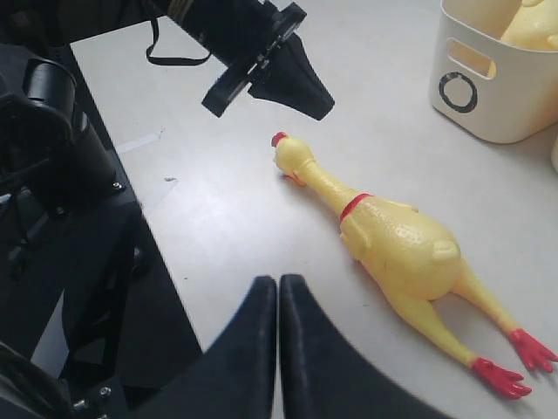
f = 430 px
Question: So which is further, the spot at pixel <407, 312> or the spot at pixel <445, 202>?
Answer: the spot at pixel <445, 202>

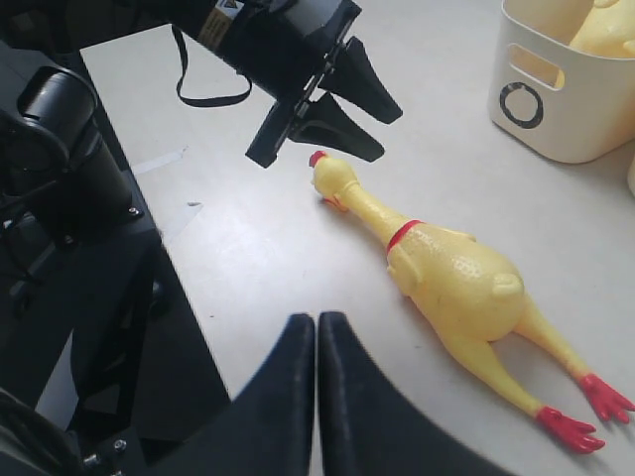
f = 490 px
Question: So which is further, the spot at pixel <562, 277> or the spot at pixel <296, 93>?
Answer: the spot at pixel <562, 277>

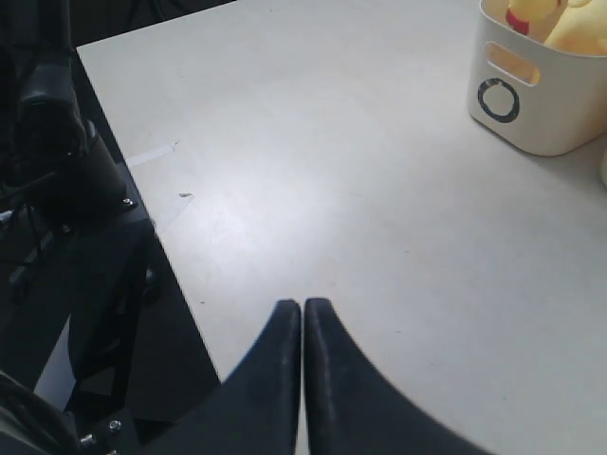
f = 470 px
Question: So which is further, the spot at pixel <276, 328> or the spot at pixel <587, 127>?
Answer: the spot at pixel <587, 127>

